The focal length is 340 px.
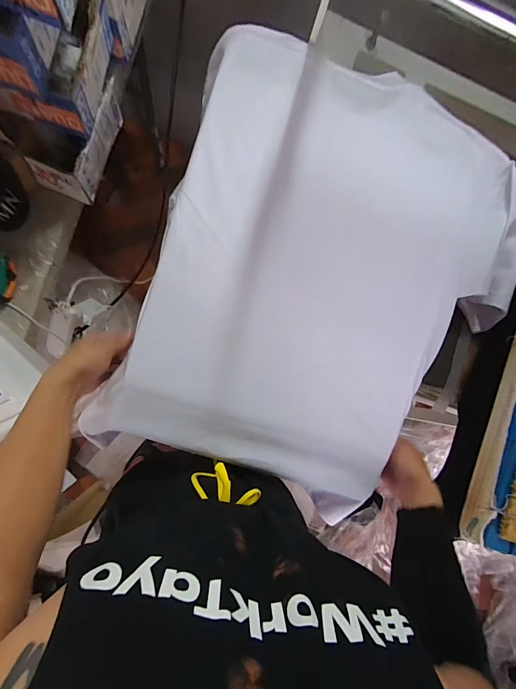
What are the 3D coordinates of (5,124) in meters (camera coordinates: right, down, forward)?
(-0.345, -0.292, 0.495)

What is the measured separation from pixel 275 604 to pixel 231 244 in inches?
16.59

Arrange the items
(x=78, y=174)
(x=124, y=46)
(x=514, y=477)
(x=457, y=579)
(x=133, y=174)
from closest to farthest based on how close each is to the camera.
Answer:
(x=457, y=579) → (x=514, y=477) → (x=78, y=174) → (x=124, y=46) → (x=133, y=174)

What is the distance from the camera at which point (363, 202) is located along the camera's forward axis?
0.53 metres

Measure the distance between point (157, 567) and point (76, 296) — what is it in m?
0.86

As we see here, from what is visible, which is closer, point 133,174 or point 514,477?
point 514,477

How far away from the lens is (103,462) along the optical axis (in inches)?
50.09

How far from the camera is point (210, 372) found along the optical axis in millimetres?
481

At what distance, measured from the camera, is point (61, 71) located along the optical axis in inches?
20.02

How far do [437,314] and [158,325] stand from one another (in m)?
0.42

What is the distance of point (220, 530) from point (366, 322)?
1.180ft

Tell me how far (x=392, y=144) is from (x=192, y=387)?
45.0 cm

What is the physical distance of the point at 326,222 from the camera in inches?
20.49

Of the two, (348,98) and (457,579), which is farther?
(348,98)

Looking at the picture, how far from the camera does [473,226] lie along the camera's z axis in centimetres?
57.7

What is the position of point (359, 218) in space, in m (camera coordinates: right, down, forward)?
(0.144, -0.175, 0.525)

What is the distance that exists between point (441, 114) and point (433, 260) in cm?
22.8

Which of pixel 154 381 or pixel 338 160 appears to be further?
pixel 338 160

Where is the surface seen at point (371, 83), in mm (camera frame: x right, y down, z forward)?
(166, -382, 573)

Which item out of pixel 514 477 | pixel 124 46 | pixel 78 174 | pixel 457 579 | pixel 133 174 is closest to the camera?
pixel 457 579

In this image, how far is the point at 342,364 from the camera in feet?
1.69

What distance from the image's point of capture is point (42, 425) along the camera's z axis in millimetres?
384

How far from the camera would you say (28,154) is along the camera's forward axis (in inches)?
20.87
